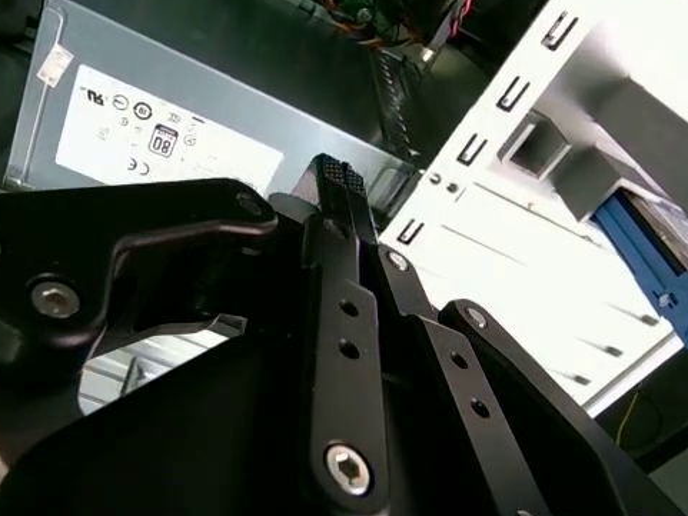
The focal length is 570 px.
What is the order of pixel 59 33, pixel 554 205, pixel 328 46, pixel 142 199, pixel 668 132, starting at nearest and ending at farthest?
pixel 142 199 < pixel 59 33 < pixel 328 46 < pixel 668 132 < pixel 554 205

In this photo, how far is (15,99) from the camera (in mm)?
283

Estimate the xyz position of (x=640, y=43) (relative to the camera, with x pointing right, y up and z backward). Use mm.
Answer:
(173, 126, -339)

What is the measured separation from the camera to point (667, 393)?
1.745 m

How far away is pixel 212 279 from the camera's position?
10.7 cm

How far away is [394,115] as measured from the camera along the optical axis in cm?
24.5

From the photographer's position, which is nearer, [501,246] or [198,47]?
[198,47]

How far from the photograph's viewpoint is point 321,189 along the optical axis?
14.6 cm

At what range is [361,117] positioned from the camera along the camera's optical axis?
0.222 m

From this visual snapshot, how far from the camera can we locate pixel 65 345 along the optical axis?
66mm

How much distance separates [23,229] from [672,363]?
1892 millimetres

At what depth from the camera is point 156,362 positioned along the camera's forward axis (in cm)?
48.0

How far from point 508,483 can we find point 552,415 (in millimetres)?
33

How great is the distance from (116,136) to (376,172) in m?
0.097

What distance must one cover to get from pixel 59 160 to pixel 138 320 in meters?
0.138

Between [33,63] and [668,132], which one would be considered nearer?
[33,63]

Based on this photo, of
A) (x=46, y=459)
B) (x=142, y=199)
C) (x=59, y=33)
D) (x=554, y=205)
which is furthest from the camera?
(x=554, y=205)

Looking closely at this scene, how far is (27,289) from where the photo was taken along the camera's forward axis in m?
0.068

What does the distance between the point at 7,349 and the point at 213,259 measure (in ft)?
0.148

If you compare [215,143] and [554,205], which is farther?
[554,205]

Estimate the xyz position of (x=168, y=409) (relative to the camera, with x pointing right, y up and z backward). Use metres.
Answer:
(-0.022, -0.019, -0.070)

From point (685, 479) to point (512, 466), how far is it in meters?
2.122

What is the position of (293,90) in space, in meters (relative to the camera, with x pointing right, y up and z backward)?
(-0.019, 0.063, -0.209)
